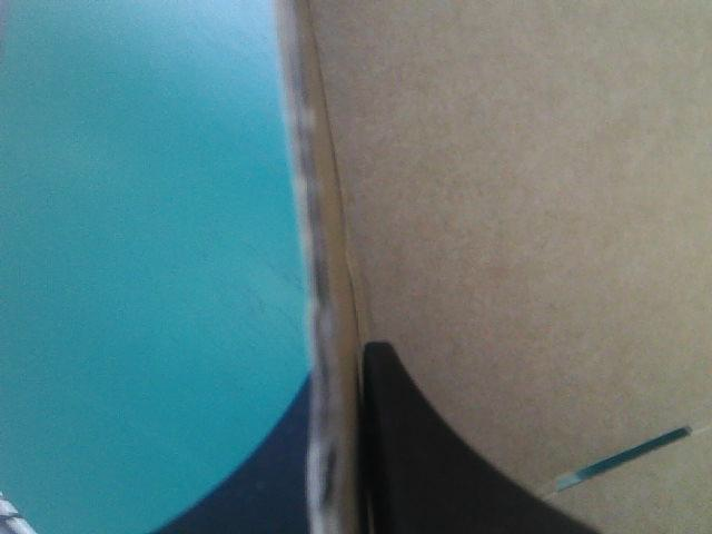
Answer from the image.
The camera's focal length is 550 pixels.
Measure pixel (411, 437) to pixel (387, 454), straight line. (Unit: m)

0.005 m

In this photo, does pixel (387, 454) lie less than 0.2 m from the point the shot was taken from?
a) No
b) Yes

b)

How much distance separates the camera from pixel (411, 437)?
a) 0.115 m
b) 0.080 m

b)

